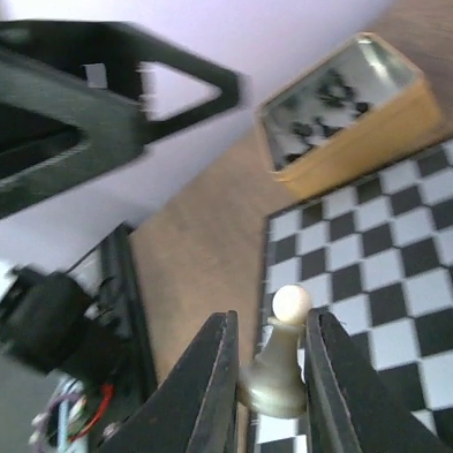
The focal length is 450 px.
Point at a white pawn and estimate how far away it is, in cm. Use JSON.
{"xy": [270, 384], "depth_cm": 8.6}
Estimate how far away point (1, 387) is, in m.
0.615
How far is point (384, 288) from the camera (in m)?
0.343
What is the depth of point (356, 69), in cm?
60.2
